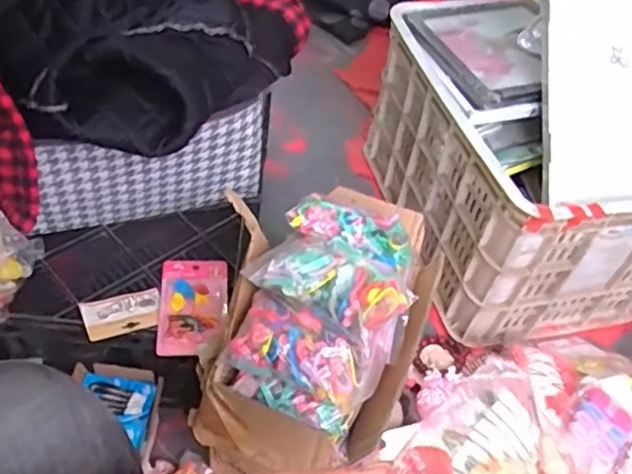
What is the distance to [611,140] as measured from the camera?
2.934 ft

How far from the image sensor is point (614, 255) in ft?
2.944

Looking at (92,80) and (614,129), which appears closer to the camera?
(92,80)

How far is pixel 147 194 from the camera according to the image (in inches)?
31.48

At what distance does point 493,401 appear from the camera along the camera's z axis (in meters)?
0.374

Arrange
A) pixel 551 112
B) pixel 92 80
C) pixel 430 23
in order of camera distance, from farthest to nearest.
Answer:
pixel 430 23 > pixel 551 112 > pixel 92 80

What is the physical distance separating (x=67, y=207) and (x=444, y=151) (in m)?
0.540

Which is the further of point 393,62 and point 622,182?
point 393,62

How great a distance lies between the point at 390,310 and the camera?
2.090 ft

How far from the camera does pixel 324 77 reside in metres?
1.510

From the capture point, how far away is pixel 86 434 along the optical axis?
14.80 inches

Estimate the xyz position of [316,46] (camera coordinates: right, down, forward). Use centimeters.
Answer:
(0.1, -43.9, 148.3)

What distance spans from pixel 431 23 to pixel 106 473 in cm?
90.3

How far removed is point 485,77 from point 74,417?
2.516 ft

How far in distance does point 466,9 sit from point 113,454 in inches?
38.14

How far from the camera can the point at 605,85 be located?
89.9 cm

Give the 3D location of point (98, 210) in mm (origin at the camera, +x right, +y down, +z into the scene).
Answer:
(-271, -34, 795)

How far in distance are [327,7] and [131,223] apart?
0.905 metres

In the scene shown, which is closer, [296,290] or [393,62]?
[296,290]

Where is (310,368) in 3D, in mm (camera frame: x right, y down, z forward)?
(-5, 125, 614)

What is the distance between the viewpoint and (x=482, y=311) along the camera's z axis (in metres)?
0.940

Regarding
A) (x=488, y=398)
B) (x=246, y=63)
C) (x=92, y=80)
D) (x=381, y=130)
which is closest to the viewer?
(x=488, y=398)

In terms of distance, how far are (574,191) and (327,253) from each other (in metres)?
0.403
